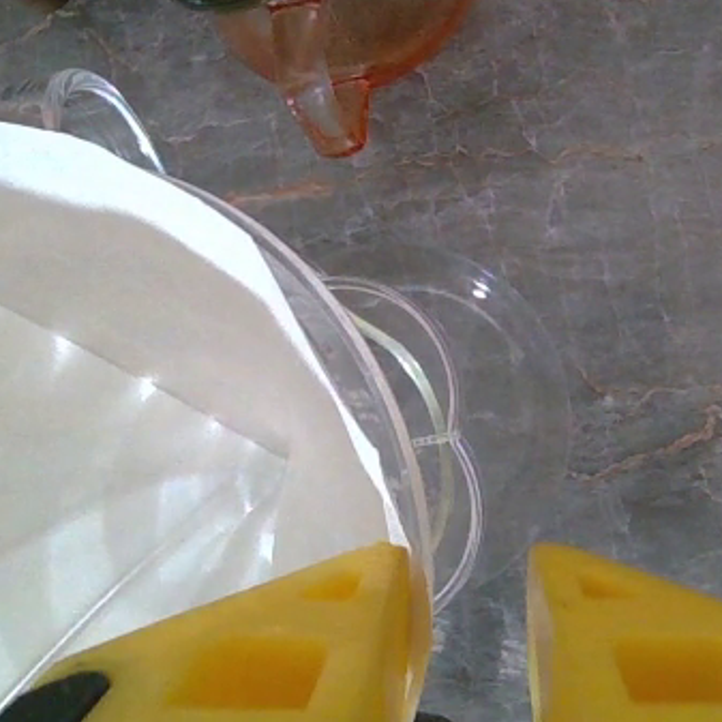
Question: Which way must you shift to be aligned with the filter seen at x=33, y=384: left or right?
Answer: left

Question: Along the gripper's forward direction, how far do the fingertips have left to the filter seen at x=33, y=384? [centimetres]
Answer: 4.6 cm

